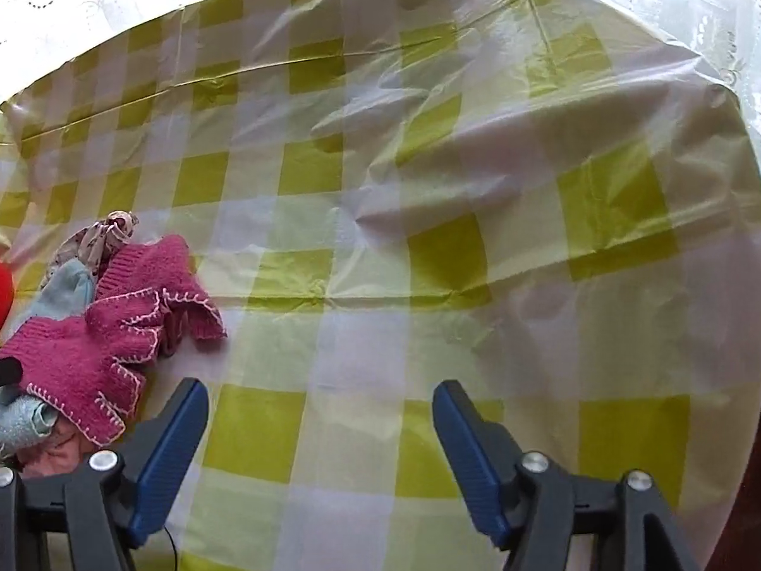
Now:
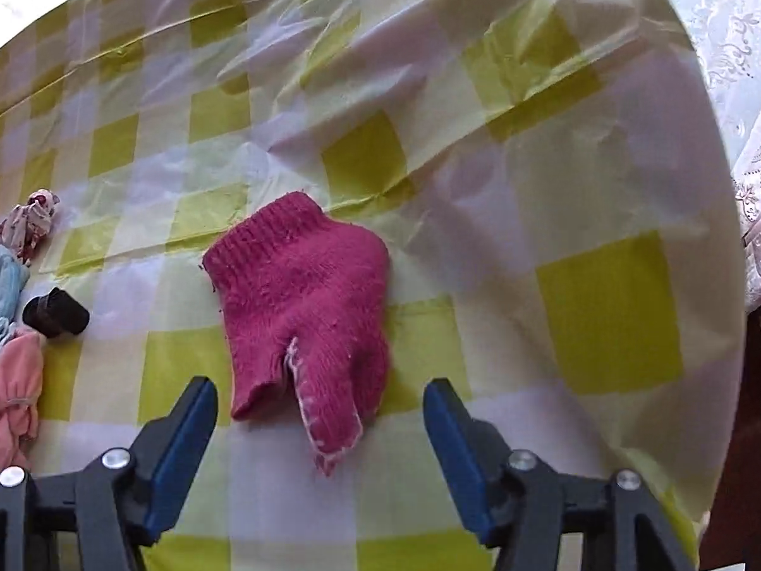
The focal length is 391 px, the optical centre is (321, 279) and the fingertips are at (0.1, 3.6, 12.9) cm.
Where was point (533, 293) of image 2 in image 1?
[573, 420]
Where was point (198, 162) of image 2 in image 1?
[285, 218]
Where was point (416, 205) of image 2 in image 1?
[488, 312]
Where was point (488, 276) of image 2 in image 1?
[538, 393]
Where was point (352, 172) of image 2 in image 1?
[434, 263]
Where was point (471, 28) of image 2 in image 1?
[570, 154]
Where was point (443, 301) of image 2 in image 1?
[495, 404]
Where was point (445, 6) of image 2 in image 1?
[549, 124]
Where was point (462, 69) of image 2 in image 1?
[555, 195]
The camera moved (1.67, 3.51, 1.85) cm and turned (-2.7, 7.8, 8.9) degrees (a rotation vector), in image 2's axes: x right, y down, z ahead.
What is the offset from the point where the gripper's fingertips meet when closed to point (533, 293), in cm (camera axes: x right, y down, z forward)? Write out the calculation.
In image 1: (573, 420)
Lens distortion: too large to triangulate
Depth ≈ 14.5 cm
Right of the camera ≈ 8.8 cm
Down from the camera ≈ 0.6 cm
Offset = (right, down, depth) − fingertips = (8.8, 0.6, 14.5) − (0.1, 3.6, 12.9) = (8.7, -3.0, 1.6) cm
If I closed now, would that point be between the fingertips? no
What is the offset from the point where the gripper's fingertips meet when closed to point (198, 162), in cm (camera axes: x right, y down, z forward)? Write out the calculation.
In image 1: (285, 218)
Lens distortion: too large to triangulate
Depth ≈ 28.2 cm
Right of the camera ≈ -9.5 cm
Down from the camera ≈ -9.0 cm
Offset = (right, down, depth) − fingertips = (-9.5, -9.0, 28.2) − (0.1, 3.6, 12.9) = (-9.6, -12.6, 15.3) cm
If I closed now, would that point be between the fingertips? no
